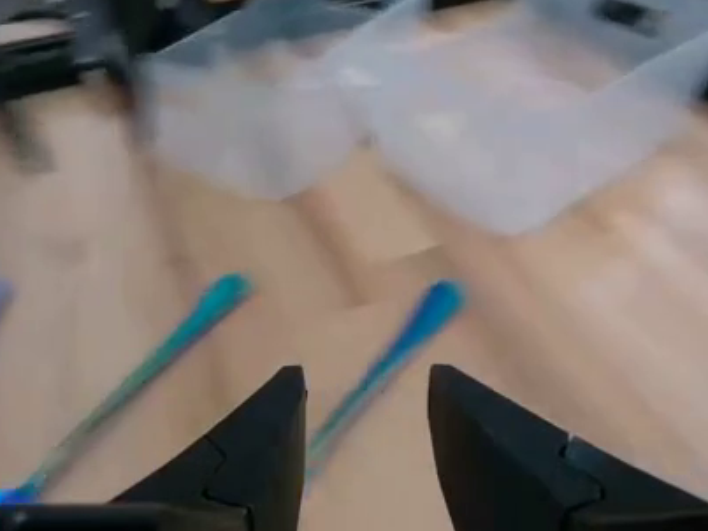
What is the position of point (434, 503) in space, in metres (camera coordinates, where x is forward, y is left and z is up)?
(0.224, -0.032, -0.094)

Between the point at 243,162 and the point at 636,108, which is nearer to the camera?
the point at 636,108

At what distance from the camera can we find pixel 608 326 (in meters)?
0.287

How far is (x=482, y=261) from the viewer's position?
0.322 m

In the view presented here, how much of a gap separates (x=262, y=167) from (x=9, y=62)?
274 mm

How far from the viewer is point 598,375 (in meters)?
0.266

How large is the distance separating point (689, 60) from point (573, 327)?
0.181m

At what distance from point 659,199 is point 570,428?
0.182m

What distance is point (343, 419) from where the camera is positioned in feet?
0.815

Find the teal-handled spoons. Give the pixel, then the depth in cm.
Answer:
[389, 356], 27.3 cm

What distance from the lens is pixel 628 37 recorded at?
41.5cm

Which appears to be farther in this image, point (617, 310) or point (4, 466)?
point (617, 310)

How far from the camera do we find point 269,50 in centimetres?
49.5

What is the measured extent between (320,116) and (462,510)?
0.358m

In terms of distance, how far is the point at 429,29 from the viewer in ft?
1.816

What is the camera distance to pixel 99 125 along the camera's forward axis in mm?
436

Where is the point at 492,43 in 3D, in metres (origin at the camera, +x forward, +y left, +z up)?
(0.521, -0.122, 0.197)

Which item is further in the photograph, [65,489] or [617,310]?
[617,310]
